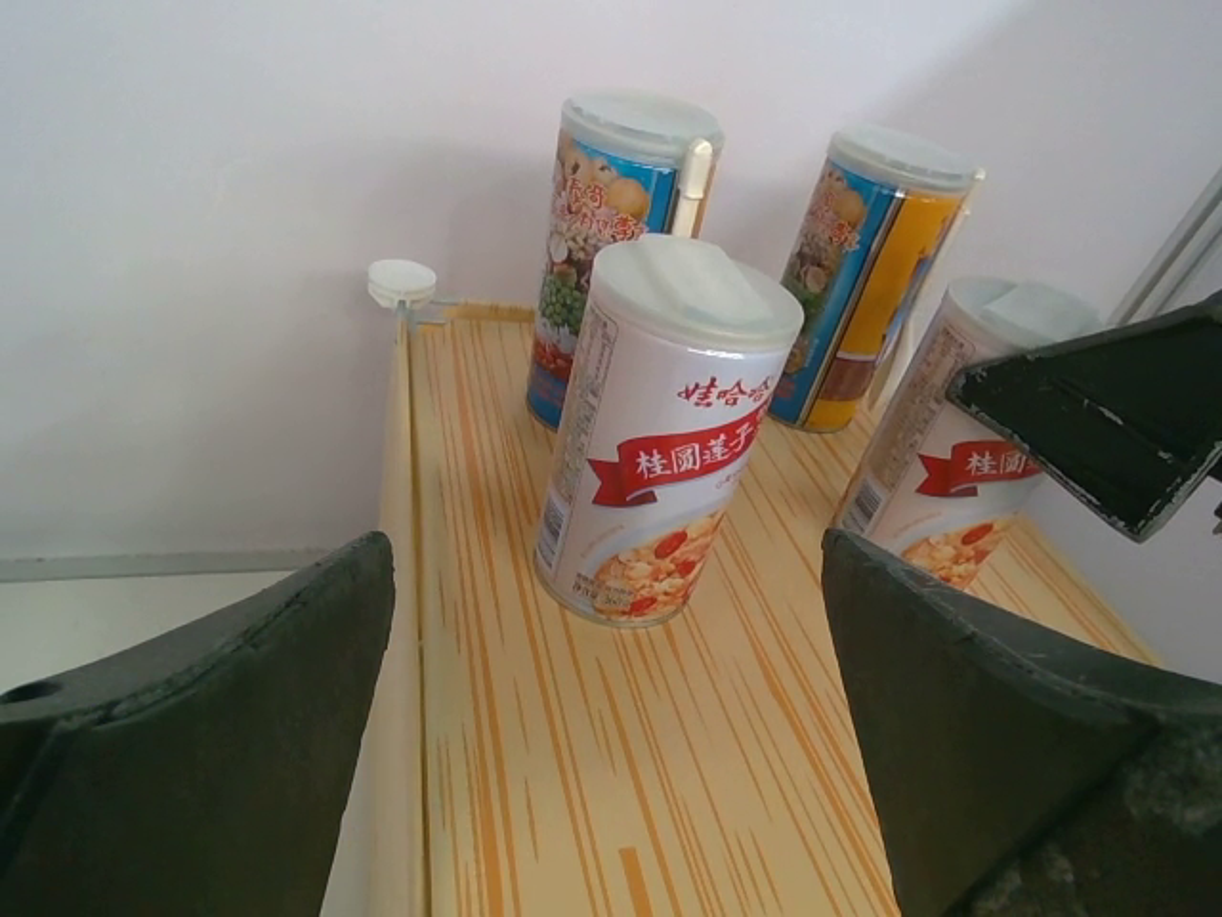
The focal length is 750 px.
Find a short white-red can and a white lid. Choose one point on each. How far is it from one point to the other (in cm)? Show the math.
Short white-red can: at (690, 333), depth ≈ 20.3 cm
White lid: at (673, 285), depth ≈ 21.6 cm
Difference in the image plane ≈ 1.6 cm
Depth difference = 21.6 − 20.3 = 1.3 cm
Total distance = √(difference in the image plane² + depth difference²) = √(1.6² + 1.3²) = 2.1 cm
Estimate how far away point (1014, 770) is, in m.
0.078
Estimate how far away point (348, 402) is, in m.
0.569
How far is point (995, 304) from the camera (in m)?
0.266
